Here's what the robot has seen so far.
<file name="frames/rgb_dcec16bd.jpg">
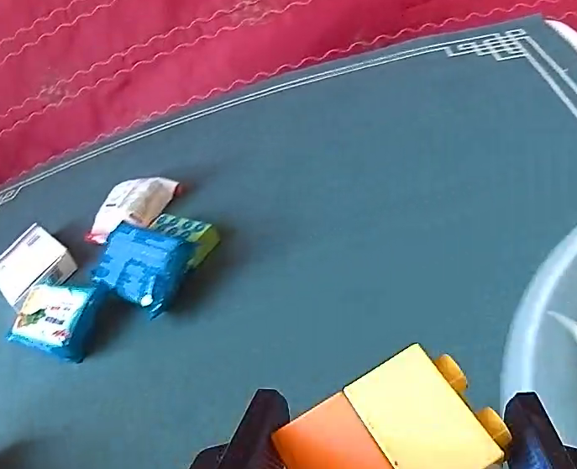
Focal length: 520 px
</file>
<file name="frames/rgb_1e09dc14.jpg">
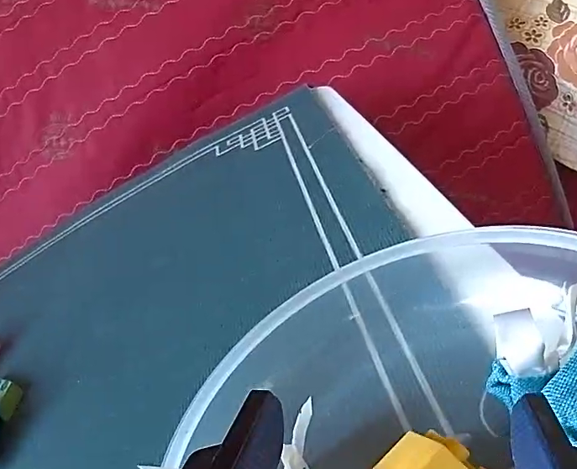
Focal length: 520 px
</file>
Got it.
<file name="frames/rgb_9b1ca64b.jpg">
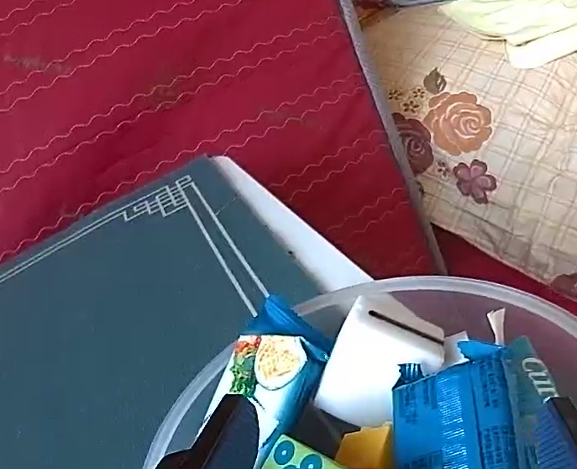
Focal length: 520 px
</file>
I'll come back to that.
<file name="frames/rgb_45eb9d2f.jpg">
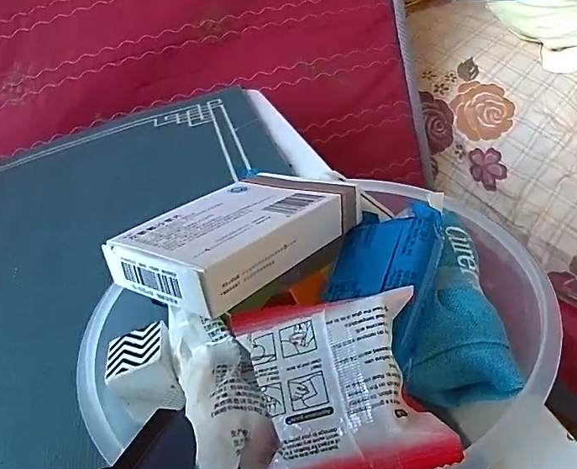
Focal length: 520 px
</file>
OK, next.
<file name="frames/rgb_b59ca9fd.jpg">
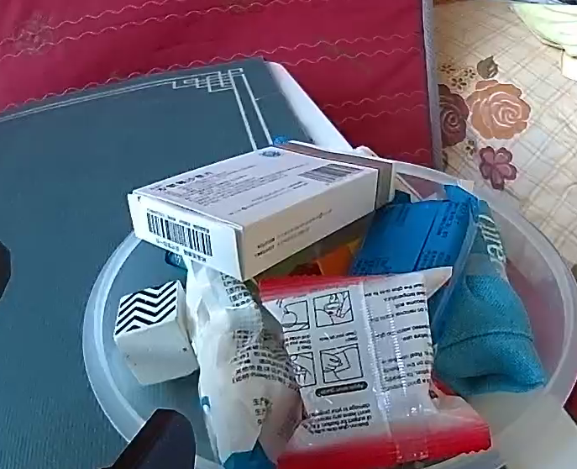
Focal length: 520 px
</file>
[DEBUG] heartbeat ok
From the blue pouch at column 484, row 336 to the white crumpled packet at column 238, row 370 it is ninety-nine millimetres.
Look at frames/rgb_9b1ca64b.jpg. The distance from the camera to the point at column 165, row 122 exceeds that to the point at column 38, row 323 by two hundred seventy-five millimetres.
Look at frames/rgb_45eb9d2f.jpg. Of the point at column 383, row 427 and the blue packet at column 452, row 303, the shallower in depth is the point at column 383, row 427.
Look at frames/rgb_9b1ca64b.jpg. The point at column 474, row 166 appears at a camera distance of eight hundred eighty-one millimetres.
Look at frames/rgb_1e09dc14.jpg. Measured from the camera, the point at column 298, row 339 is two hundred thirty-two millimetres away.
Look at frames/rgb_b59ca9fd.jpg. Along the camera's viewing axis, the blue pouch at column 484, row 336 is one hundred ninety-three millimetres out.
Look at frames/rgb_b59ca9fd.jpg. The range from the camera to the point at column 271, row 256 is one hundred seventy-nine millimetres.
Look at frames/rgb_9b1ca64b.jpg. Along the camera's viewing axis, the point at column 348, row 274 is three hundred fifty-seven millimetres out.
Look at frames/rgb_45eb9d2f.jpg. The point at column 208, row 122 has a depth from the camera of five hundred sixty-six millimetres.
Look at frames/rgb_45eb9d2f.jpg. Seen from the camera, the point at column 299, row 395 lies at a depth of one hundred fifty-six millimetres.
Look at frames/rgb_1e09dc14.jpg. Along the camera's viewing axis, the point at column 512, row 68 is six hundred ninety-two millimetres out.
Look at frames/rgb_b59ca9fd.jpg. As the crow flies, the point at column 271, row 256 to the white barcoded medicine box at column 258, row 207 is eighteen millimetres.
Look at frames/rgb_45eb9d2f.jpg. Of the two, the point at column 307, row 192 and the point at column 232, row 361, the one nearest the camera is the point at column 232, row 361.
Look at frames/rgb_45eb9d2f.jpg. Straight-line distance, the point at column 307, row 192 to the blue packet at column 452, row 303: eighty-two millimetres.
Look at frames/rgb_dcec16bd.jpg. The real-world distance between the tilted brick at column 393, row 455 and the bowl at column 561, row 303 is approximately one hundred twenty-four millimetres.
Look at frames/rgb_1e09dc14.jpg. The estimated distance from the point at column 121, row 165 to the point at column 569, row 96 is seven hundred millimetres.
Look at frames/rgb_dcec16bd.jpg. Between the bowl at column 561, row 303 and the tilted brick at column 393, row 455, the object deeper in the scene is the bowl.
